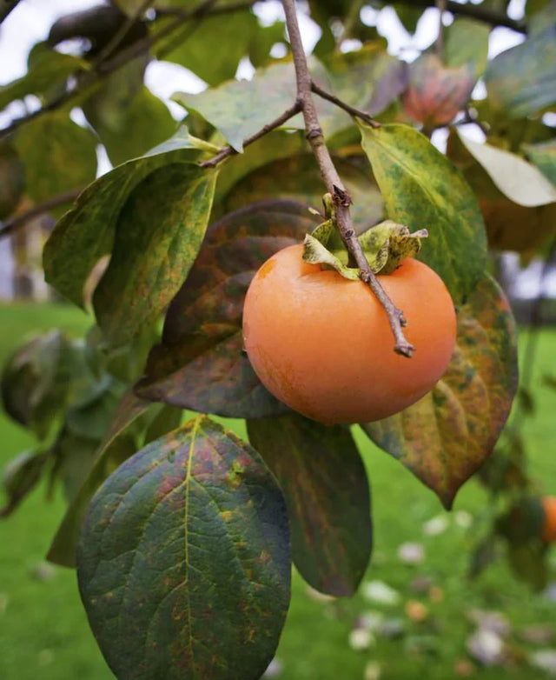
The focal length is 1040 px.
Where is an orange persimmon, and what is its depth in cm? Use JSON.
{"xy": [344, 337], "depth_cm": 32.8}
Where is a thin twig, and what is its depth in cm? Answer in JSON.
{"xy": [254, 136], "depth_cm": 38.4}
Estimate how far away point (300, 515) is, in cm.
42.6
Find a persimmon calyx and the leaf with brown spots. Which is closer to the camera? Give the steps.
Persimmon calyx: pixel (372, 243), depth ≈ 36.8 cm
Leaf with brown spots: pixel (459, 401), depth ≈ 41.7 cm
Depths: 36.8 < 41.7
Closer to the camera: persimmon calyx
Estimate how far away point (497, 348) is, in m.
0.42
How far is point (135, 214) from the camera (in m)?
0.41
